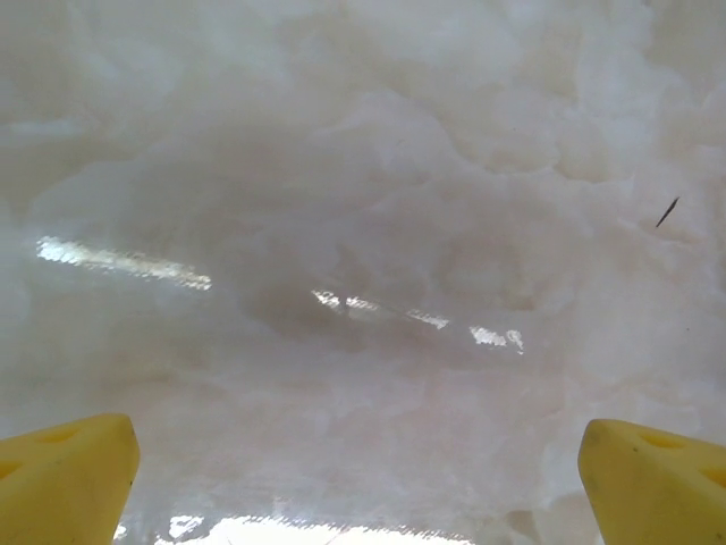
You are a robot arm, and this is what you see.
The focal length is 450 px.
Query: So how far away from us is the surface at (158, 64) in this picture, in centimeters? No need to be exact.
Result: 11 cm.
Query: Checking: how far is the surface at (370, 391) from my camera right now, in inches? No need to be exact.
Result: 5 in.
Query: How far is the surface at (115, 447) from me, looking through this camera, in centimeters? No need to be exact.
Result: 9 cm.
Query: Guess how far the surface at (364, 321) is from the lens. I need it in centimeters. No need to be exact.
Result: 13 cm.
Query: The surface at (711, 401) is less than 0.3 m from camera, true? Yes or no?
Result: Yes.
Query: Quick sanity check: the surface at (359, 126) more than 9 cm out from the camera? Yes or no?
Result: Yes.
